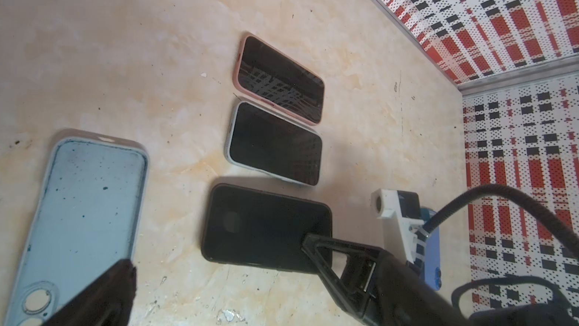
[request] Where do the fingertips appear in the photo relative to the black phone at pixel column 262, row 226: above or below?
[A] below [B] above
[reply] [A]
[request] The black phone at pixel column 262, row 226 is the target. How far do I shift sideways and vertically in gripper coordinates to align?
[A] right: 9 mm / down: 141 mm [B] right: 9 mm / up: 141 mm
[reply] [A]
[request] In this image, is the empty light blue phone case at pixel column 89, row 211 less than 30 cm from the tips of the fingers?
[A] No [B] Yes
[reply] [B]
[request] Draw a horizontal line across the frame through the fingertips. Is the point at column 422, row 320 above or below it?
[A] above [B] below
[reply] [B]
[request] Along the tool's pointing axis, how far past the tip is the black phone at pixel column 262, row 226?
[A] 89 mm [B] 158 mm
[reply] [B]
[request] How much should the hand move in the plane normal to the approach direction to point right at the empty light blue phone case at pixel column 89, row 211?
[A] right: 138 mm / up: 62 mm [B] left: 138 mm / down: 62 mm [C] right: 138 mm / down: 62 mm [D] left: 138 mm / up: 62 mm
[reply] [B]
